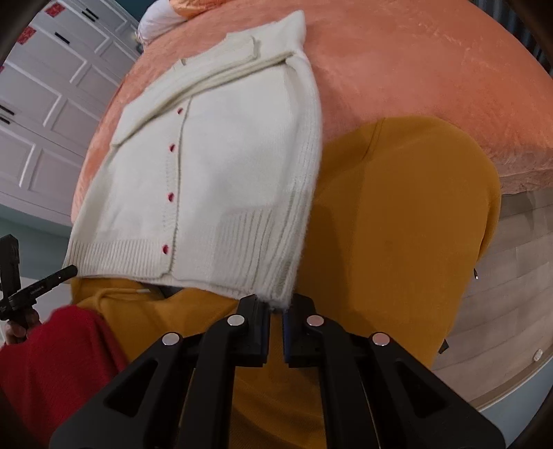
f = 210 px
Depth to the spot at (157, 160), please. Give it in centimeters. 28.5 centimeters.
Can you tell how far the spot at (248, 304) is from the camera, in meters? 0.094 meters.
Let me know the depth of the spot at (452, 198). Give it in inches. 5.2 inches.
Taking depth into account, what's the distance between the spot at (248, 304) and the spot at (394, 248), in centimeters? 11.6 centimeters.
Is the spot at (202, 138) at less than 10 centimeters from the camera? No.
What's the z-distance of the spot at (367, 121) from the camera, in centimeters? 19.1 centimeters.
